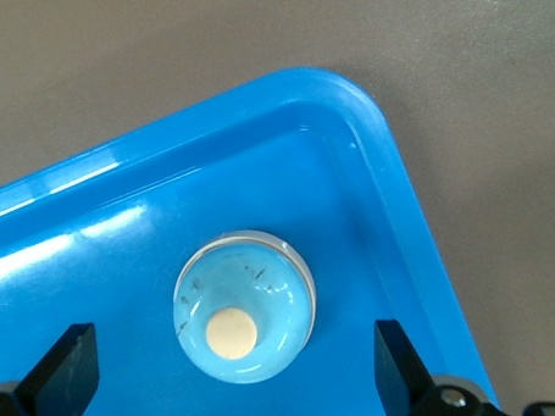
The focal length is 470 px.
[INFO] fingertip plane to the light blue bell: 2.0 cm
[INFO] the blue tray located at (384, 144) offset from gripper (L/R): 5.7 cm right
[INFO] forward gap from fingertips along the tool axis to the blue tray: 2.7 cm
[INFO] side offset from the jaws to the light blue bell: 0.2 cm right
